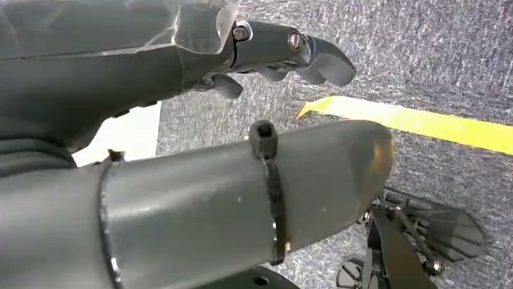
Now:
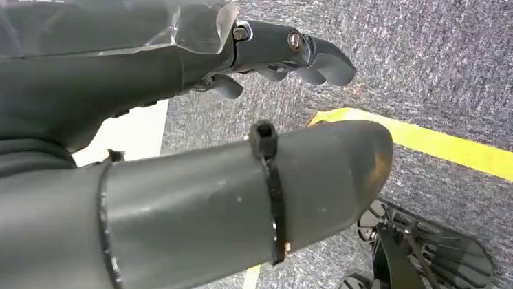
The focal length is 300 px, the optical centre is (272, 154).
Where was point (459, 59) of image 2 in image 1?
[435, 39]
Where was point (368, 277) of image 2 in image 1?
[365, 260]
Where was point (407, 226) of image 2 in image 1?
[399, 204]
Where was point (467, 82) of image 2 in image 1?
[445, 60]
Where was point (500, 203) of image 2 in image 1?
[485, 173]
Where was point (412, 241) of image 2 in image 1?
[405, 218]
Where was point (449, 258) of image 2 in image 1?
[441, 232]
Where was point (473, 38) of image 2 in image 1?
[447, 18]
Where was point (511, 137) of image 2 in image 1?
[490, 109]
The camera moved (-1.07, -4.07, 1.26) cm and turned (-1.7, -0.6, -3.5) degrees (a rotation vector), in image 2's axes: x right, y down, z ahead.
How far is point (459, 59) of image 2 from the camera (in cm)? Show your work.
In image 1: (435, 39)
Lens distortion: small
Corrected for the turn = (435, 39) rotated by (1.7, 0.6, 3.5) degrees = (448, 38)
Parallax in y = 38 − 59 = -21 px
Pixels from centre = 38 − 154 = -116 px
Depth = (focal length × move down − pixels from centre × move ahead) ÷ parallax = (300 × (-4.07) − (-116) × 1.26) ÷ (-21) = (-1221 − (-146.16)) ÷ (-21) = -1074.84 ÷ (-21) = 51.2 cm
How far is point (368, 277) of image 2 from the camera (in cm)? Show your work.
In image 1: (365, 260)
Lens distortion: small
Corrected for the turn = (365, 260) rotated by (1.7, 0.6, 3.5) degrees = (361, 256)
Parallax in y = 256 − 277 = -21 px
Pixels from centre = 256 − 154 = 102 px
Depth = (focal length × move down − pixels from centre × move ahead) ÷ parallax = (300 × (-4.07) − 102 × 1.26) ÷ (-21) = (-1221 − 128.52) ÷ (-21) = -1349.52 ÷ (-21) = 64.3 cm
